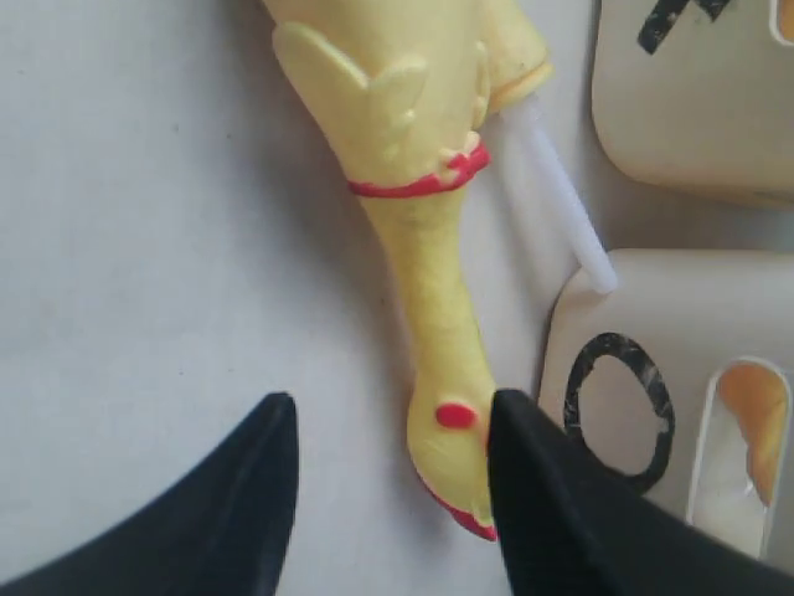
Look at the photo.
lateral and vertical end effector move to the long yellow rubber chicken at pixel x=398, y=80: 0.2 cm right and 6.2 cm up
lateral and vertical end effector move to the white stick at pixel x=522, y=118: 5.7 cm right and 4.2 cm up
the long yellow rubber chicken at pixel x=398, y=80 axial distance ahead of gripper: 8.4 cm
